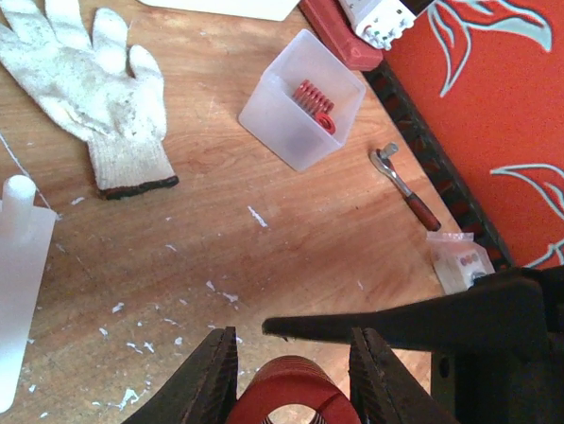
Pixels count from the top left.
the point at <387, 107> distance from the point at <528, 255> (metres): 0.365
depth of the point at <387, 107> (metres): 0.692
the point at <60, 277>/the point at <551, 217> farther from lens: point at <551, 217>
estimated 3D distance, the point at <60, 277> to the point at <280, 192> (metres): 0.222
